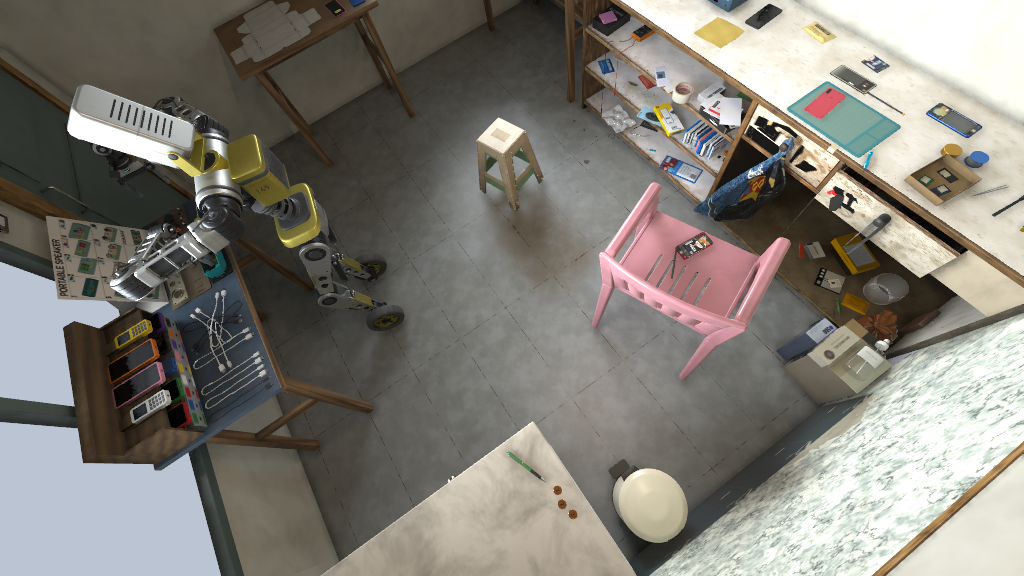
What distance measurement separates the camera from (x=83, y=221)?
1.640 meters

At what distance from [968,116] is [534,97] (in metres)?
2.228

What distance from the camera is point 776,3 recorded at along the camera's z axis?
1.852 meters

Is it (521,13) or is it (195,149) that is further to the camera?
(521,13)

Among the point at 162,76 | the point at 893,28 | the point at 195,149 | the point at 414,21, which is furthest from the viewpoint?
the point at 414,21

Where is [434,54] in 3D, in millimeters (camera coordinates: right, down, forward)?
(-619, -1865, 3320)

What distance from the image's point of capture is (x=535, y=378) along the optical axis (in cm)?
218.2

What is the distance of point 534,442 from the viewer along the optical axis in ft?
3.985

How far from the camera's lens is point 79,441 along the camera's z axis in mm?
1274

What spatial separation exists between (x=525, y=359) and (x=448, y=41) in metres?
2.667

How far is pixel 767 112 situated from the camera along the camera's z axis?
166.9 centimetres

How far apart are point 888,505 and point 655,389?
1207 mm

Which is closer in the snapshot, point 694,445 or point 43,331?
point 43,331

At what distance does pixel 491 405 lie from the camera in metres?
2.158

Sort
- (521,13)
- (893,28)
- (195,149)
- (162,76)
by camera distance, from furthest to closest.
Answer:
1. (521,13)
2. (162,76)
3. (893,28)
4. (195,149)

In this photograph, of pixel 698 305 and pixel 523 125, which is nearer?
pixel 698 305

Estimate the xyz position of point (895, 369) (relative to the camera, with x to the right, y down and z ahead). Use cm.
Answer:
(155.1, 33.0, 168.1)

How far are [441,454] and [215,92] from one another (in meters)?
2.689

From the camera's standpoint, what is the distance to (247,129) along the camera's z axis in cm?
297.0

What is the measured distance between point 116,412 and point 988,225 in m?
2.845

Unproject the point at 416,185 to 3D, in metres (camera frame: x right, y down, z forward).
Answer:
(-0.646, -0.693, 2.812)

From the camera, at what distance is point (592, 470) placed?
197.1 cm

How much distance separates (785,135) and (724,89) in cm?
47.8
